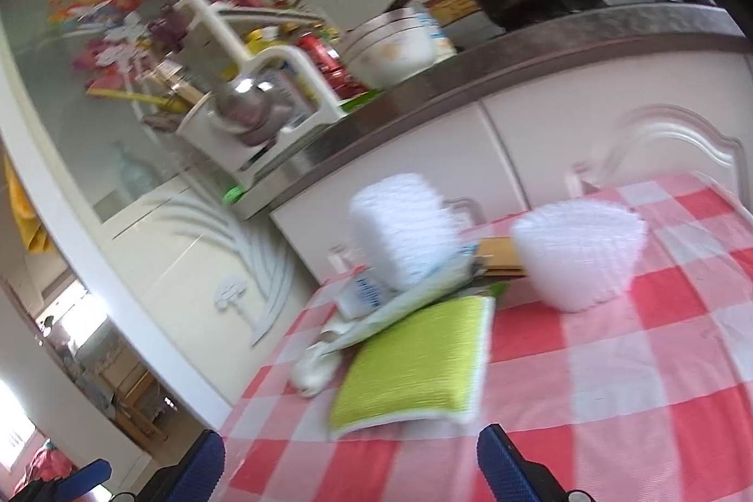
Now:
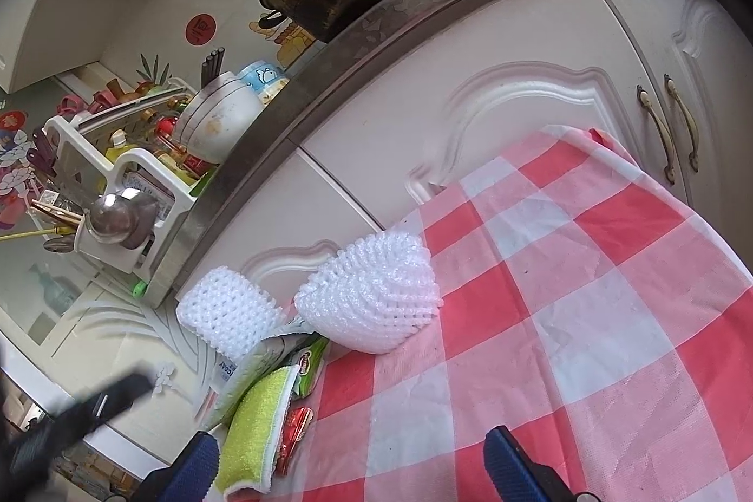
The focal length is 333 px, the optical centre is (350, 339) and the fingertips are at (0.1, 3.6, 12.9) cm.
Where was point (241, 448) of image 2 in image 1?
[427, 372]
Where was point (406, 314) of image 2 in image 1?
[618, 279]
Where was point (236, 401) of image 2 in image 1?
[395, 321]
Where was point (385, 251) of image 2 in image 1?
[608, 215]
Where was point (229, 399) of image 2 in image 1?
[395, 316]
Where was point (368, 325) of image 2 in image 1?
[593, 276]
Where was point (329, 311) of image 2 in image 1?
[567, 248]
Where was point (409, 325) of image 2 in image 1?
[610, 291]
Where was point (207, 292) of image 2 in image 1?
[395, 193]
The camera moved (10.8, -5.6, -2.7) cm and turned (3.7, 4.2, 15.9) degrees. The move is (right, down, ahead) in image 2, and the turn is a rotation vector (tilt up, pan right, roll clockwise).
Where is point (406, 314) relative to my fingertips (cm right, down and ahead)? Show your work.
Same point in image 1: (618, 279)
Lens distortion: too large to triangulate
Depth ≈ 19.5 cm
Right of the camera = (x - centre x) · depth / focal length = (406 - 350) · 19.5 / 333 = 3.3 cm
Down from the camera = (y - centre y) · depth / focal length = (314 - 339) · 19.5 / 333 = -1.5 cm
From the fingertips = (right, down, depth) - fingertips = (3.3, -1.5, 19.5) - (0.1, 3.6, 12.9) = (3.2, -5.1, 6.6) cm
Between the fingers? no
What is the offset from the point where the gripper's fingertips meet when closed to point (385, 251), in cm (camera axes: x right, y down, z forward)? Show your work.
Same point in image 1: (608, 215)
Lens distortion: too large to triangulate
Depth ≈ 19.0 cm
Right of the camera ≈ 2.0 cm
Down from the camera ≈ -5.2 cm
From the fingertips = (right, down, depth) - fingertips = (2.0, -5.2, 19.0) - (0.1, 3.6, 12.9) = (1.9, -8.8, 6.1) cm
Between the fingers? no
